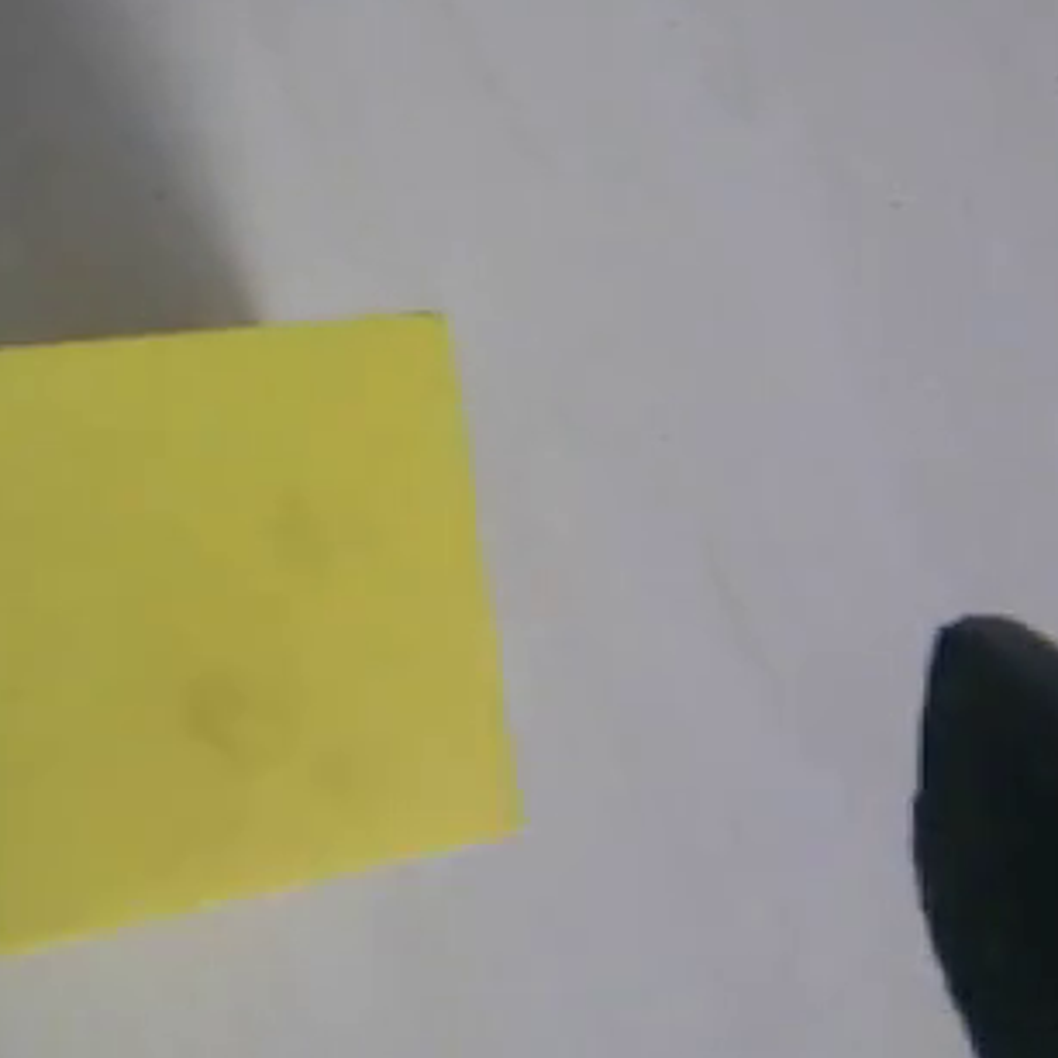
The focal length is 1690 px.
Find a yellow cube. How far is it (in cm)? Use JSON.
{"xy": [187, 556], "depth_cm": 18.3}
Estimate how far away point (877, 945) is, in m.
0.273
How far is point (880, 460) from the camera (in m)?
0.294
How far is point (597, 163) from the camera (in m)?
0.285
